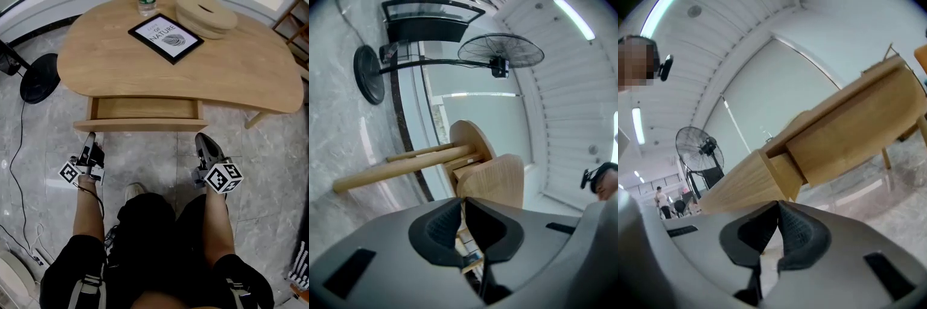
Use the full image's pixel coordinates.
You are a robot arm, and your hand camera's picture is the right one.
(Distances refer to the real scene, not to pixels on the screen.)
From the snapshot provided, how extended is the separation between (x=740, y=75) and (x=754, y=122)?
50.20 inches

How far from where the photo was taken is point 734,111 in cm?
184.9

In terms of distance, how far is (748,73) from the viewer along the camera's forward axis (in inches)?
60.94

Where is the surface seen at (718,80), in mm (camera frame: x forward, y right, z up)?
(1694, -1346, 1791)

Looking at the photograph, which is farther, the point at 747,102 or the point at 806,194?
the point at 747,102

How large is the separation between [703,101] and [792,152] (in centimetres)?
300.6

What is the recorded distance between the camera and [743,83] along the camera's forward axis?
1645mm

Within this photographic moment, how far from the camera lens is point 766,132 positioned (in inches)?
61.15

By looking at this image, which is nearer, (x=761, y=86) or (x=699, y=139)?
(x=699, y=139)

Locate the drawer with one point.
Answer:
[742, 180]

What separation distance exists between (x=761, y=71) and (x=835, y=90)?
139.0 cm

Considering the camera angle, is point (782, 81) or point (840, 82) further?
point (782, 81)

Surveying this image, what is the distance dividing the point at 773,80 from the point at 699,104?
2.330 metres

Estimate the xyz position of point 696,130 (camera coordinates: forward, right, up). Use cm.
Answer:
(110.5, -110.7, 35.0)

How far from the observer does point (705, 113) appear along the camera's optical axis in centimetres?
229.6

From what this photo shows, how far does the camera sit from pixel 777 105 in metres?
1.383

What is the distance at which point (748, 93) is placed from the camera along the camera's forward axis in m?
1.613

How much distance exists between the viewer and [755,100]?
5.138 feet
